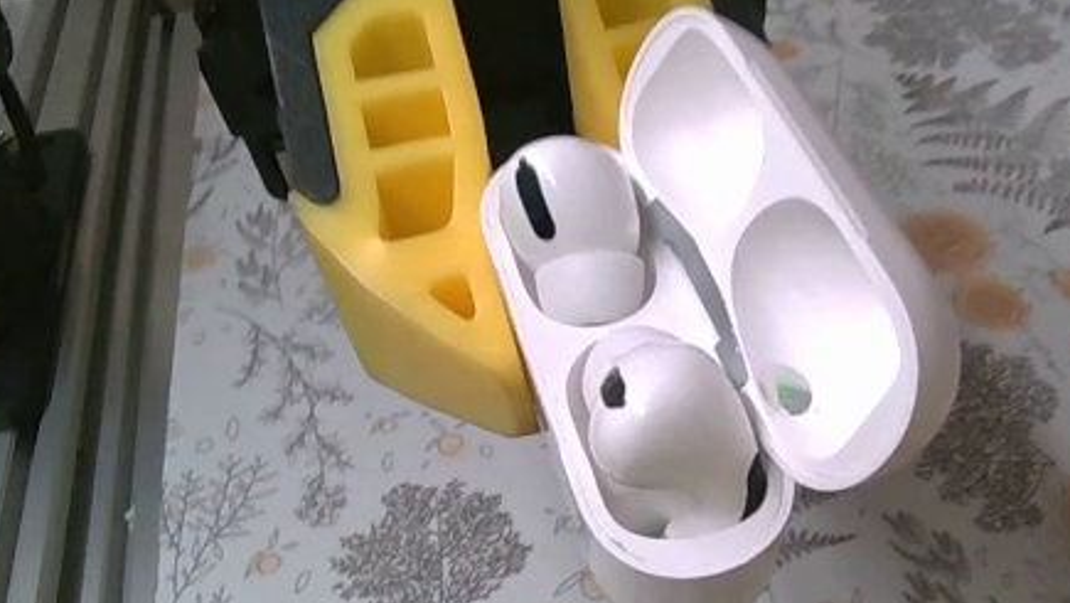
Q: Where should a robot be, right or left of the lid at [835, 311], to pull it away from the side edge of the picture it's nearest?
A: left
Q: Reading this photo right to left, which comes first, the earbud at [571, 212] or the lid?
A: the lid
